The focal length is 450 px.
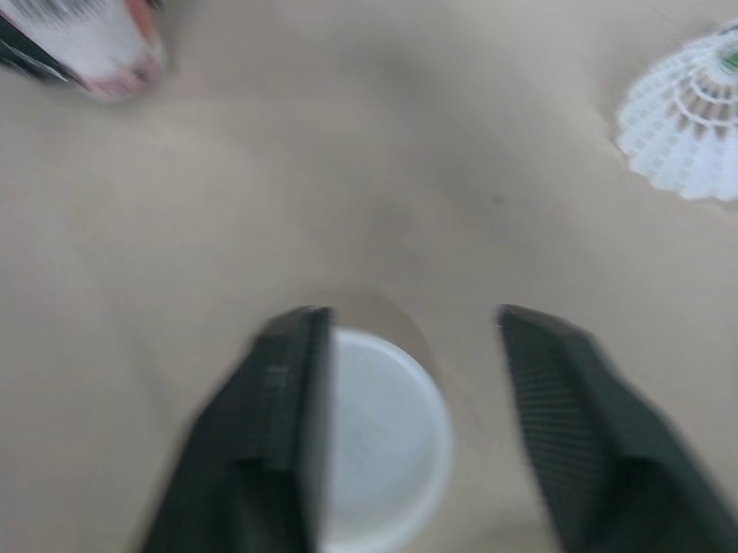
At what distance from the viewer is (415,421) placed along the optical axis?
13.7cm

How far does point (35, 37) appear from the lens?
15.8 cm

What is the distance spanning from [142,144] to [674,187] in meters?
0.214

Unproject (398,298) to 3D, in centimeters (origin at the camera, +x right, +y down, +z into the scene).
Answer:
(1.0, 0.7, 15.6)

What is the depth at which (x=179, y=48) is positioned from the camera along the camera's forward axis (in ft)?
0.643

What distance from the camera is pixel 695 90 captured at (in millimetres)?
169

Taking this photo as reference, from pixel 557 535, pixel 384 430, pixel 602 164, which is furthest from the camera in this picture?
pixel 602 164

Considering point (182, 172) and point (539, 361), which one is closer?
point (539, 361)

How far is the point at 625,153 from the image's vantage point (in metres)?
0.184

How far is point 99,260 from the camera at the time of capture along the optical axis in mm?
162

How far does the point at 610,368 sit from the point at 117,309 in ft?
0.501

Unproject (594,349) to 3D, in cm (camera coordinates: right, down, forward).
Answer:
(3.7, 1.2, 7.4)

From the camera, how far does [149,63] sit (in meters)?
0.185

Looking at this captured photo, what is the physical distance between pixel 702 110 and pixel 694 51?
0.079ft

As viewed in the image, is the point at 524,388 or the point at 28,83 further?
the point at 28,83

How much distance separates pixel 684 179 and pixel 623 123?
3.3 centimetres

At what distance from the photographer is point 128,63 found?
179mm

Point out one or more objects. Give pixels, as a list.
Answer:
- white lid [376, 438]
